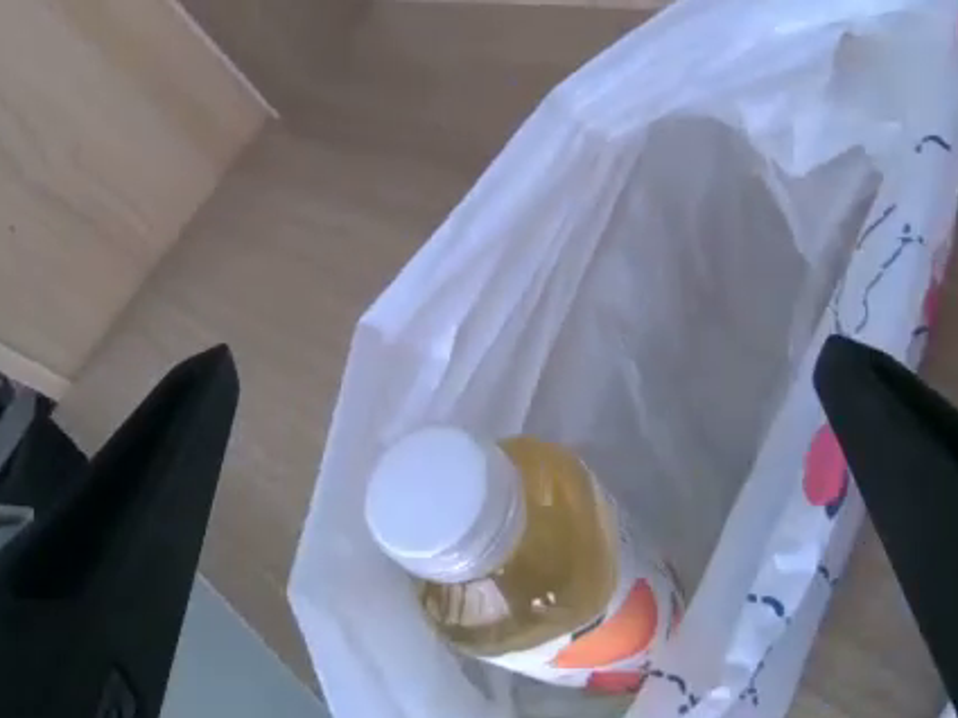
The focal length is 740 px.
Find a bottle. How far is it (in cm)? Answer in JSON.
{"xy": [502, 554], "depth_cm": 19.2}
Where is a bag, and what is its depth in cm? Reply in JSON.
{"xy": [694, 272], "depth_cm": 35.6}
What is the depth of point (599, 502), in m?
0.217
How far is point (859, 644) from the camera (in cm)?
27.1
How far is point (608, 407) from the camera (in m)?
0.344
